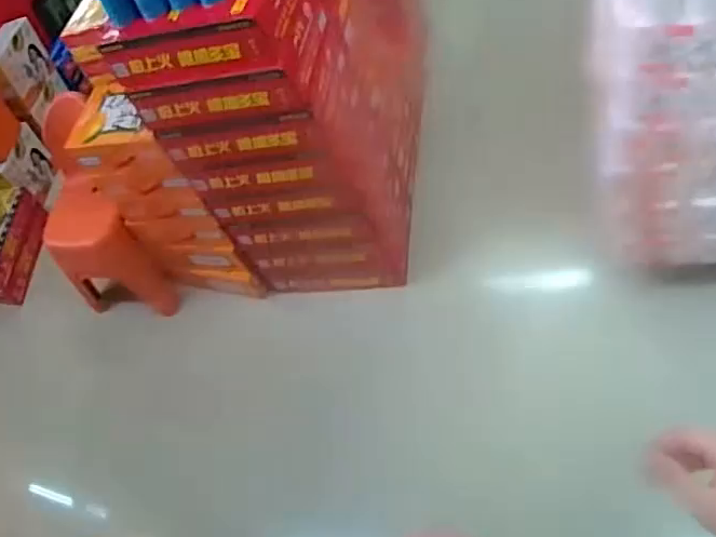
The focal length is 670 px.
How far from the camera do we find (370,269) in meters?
1.823

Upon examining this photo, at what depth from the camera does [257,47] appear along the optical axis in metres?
1.157

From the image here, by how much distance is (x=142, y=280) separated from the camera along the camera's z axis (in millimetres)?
2066

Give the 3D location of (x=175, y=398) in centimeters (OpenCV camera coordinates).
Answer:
(-59.3, 41.0, 200.4)

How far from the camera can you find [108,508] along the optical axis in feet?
5.760

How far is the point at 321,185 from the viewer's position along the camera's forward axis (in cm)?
151.6

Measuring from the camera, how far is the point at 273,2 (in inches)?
46.34

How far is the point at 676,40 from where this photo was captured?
37.11 inches

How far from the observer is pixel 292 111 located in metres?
1.283

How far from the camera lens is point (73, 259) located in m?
2.040
